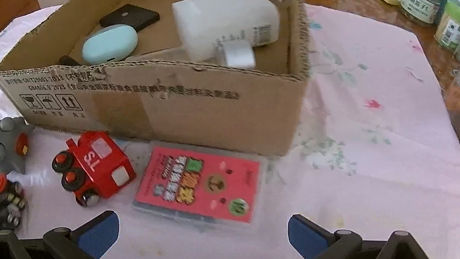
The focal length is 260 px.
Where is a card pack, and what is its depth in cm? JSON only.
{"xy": [198, 190], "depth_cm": 17.1}
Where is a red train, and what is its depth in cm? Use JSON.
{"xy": [93, 165], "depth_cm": 16.6}
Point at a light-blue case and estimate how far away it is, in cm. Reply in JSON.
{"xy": [108, 43], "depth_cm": 22.4}
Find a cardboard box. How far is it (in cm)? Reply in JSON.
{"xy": [156, 109], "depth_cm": 16.5}
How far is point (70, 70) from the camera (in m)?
0.148
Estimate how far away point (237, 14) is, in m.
0.195
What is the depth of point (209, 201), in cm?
16.7
